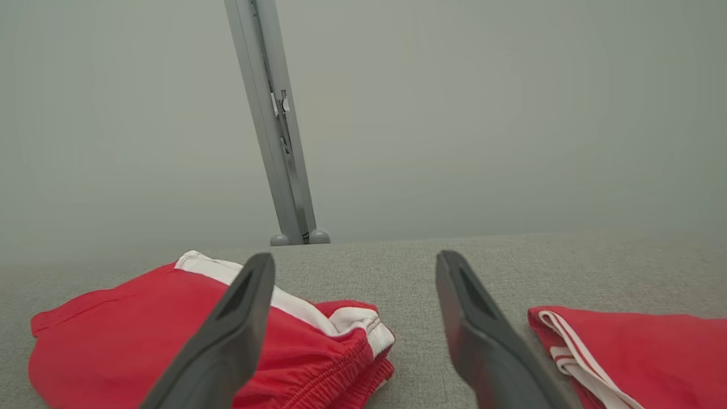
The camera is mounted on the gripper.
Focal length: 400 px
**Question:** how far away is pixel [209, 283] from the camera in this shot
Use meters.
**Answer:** approximately 0.344 m

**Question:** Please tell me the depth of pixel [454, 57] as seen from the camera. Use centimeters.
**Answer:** approximately 63.0 cm

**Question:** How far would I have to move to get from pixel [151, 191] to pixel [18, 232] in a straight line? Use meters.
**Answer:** approximately 0.383 m

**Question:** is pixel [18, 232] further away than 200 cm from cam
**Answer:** no

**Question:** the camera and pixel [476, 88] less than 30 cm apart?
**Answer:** no

